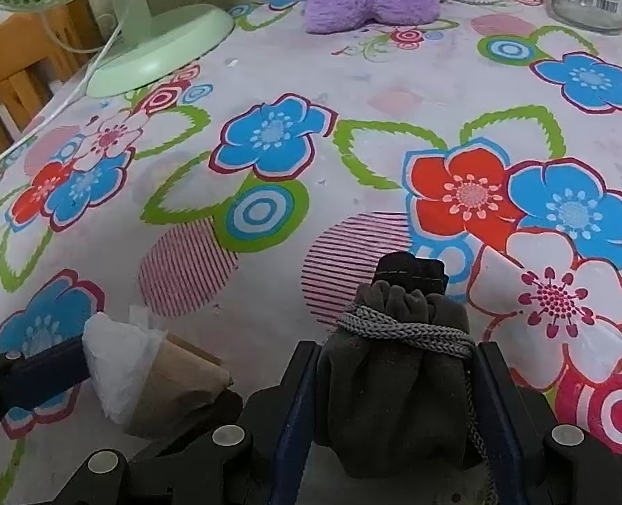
Prompt: What's the camera-distance offset of the spot at (213, 152) beyond the spot at (426, 315)?
Response: Approximately 14.1 cm.

Prompt: Find the depth of the spot at (258, 55).
Response: Close to 33.4 cm.

Prompt: Which is the far one, the spot at (552, 34) or the spot at (430, 468)?
Response: The spot at (552, 34), it's more distant.

Prompt: In three-dimensional space, how far apart are the spot at (552, 34) and the spot at (294, 118)?
Response: Close to 23.0 cm.

Prompt: How far is the spot at (430, 468) located from the spot at (258, 55)?
Response: Just about 32.8 cm.

Prompt: How far is the spot at (294, 118) from me, looking through this camera?
Response: I'd say 25.7 cm.

Prompt: Give me the depth of the spot at (586, 60).
Response: The spot at (586, 60) sits about 24.9 cm away.

